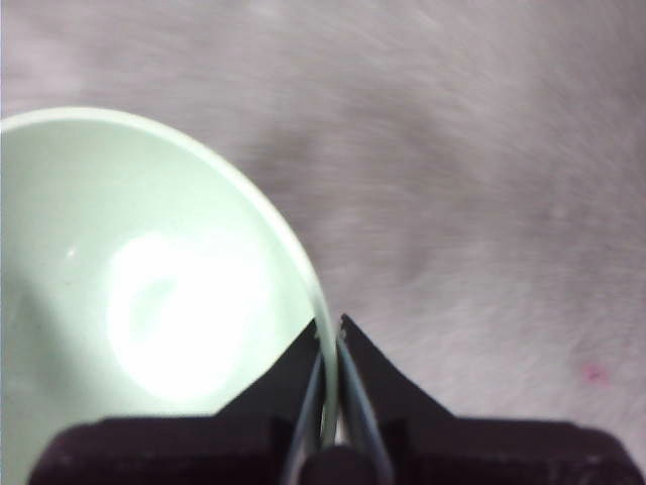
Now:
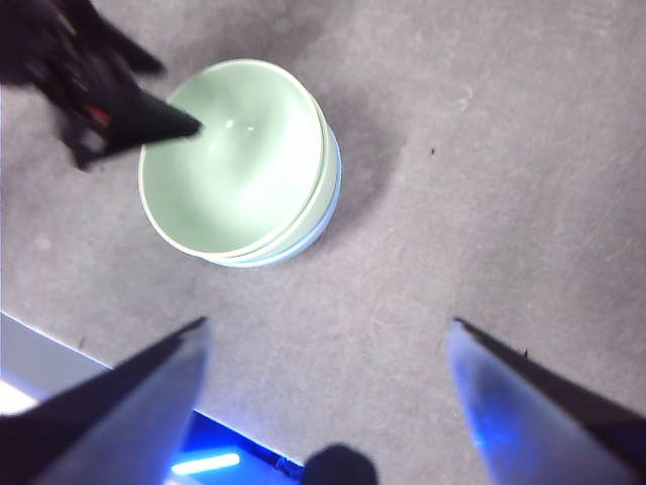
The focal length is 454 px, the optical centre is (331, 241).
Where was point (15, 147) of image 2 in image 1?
out of view
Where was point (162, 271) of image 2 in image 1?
out of view
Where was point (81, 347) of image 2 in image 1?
out of view
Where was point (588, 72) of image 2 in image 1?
[432, 151]
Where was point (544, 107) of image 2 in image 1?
[383, 228]
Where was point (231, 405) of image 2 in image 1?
out of view
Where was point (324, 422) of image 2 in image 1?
out of view
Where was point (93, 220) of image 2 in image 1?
out of view
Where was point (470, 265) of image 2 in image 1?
out of view
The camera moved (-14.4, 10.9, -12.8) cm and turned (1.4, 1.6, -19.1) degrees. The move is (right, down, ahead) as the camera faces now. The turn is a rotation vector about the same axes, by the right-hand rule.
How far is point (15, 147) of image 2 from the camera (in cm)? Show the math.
In image 1: out of view, so can't triangulate
Estimated depth ~ 45.3 cm
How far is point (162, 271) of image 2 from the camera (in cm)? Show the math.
In image 1: out of view, so can't triangulate
Estimated depth ~ 38.4 cm
